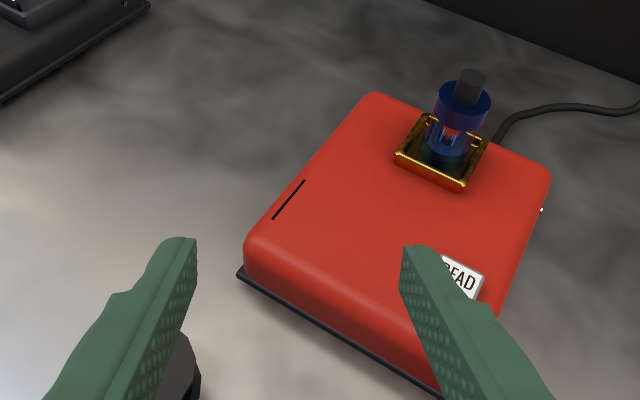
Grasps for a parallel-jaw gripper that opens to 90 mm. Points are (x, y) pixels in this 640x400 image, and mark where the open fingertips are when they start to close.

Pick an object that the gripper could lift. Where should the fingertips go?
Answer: [[407, 110], [498, 144]]

